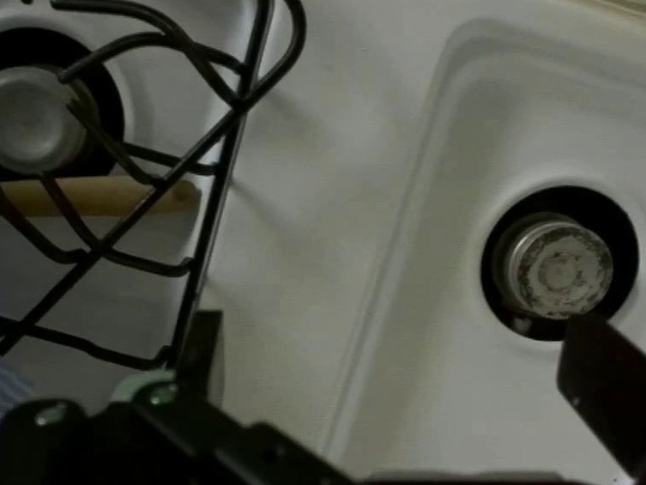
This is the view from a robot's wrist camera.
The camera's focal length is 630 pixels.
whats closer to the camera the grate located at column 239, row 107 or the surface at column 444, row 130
Should be the grate located at column 239, row 107.

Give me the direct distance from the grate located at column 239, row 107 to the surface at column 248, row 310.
~12.1 cm

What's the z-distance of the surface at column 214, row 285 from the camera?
Looks like 36.6 cm.

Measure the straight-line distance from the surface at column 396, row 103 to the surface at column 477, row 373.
18.6 cm or so.

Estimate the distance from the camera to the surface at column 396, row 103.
35.8 cm or so.

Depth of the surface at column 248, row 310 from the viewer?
Close to 37.1 cm.

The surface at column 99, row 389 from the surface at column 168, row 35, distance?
Looks like 22.8 cm.

